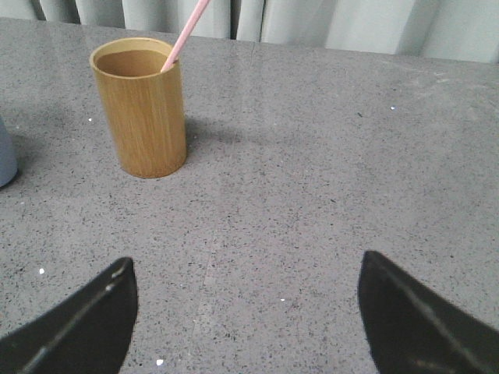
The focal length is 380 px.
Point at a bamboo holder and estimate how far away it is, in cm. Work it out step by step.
Location: (143, 103)
Edge pixels: (127, 38), (167, 174)
Span in pixels = √((167 - 127)² + (174 - 38)²) = 142 px
Physical span ≈ 14.7 cm
Distance from the camera = focal length · physical span / span in pixels = 380 · 14.7 / 142 = 39.3 cm
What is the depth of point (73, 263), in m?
0.355
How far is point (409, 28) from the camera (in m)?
0.654
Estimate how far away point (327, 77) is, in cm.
60.8
